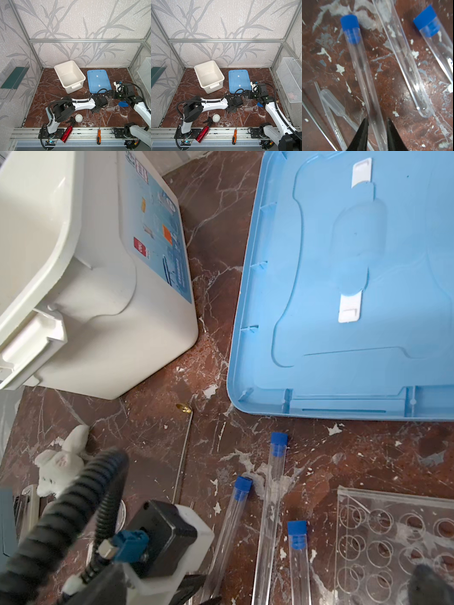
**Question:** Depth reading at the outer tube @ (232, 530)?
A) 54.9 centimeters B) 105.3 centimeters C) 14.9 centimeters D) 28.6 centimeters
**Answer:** D) 28.6 centimeters

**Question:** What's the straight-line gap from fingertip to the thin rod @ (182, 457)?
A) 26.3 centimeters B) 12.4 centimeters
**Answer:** A) 26.3 centimeters

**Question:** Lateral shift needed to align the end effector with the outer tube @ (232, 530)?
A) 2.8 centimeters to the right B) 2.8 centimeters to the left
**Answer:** B) 2.8 centimeters to the left

